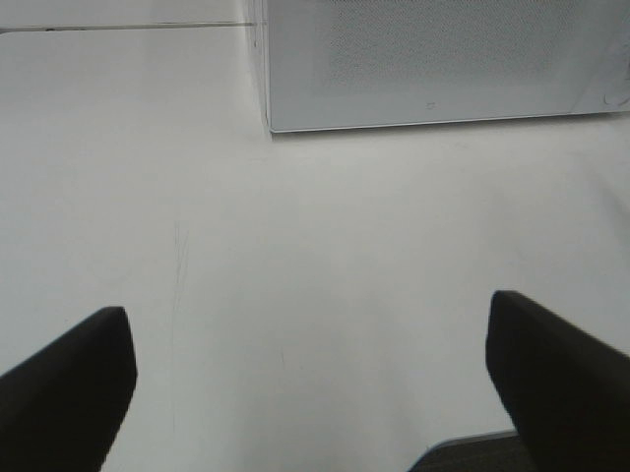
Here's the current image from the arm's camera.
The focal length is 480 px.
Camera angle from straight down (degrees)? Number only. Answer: 37
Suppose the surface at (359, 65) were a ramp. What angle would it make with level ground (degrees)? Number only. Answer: 89
